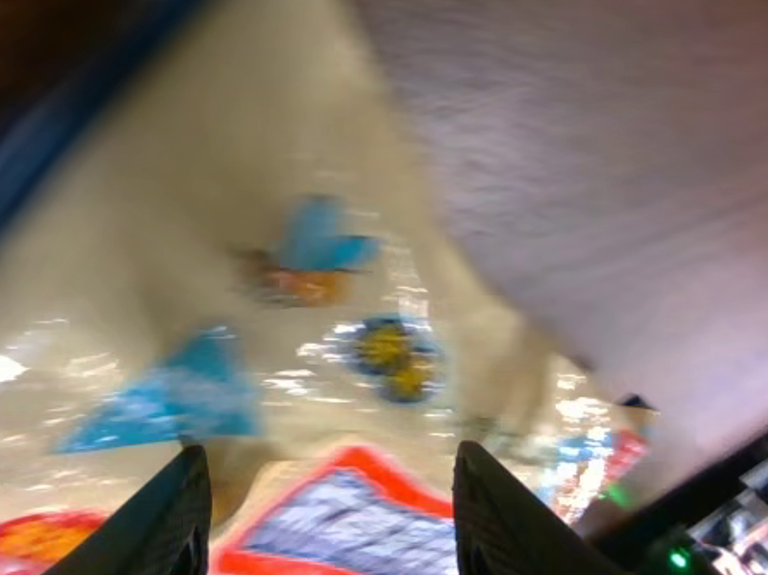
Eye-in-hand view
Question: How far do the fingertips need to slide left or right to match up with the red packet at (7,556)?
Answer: 2.7 in left

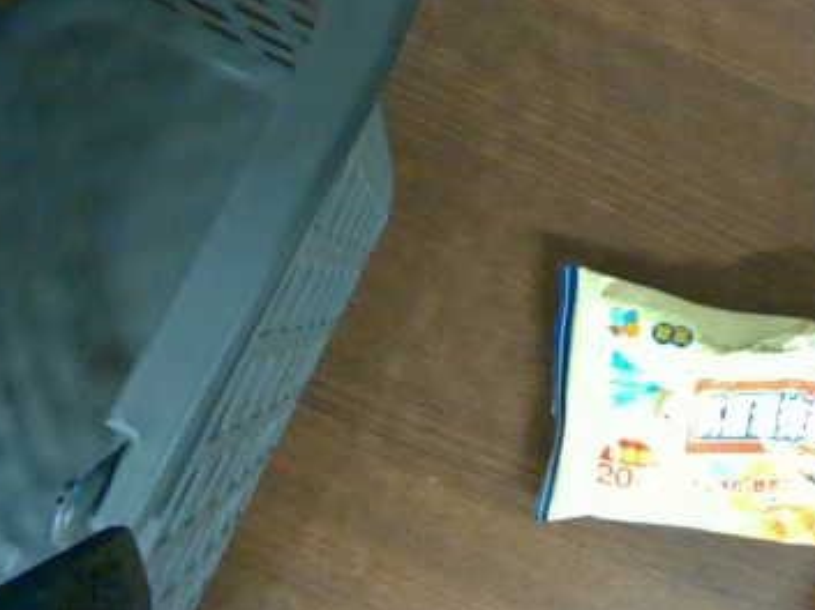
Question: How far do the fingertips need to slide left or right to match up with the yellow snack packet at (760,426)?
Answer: 4.9 in right

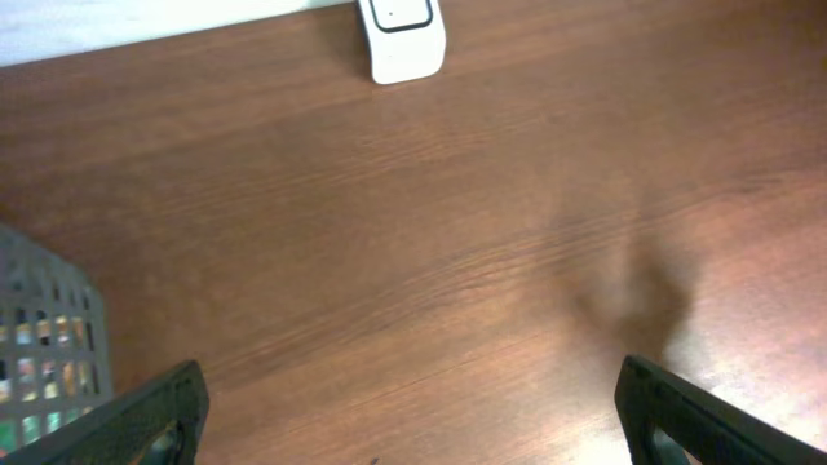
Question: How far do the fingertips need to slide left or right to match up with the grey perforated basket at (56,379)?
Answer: 10.0 in left

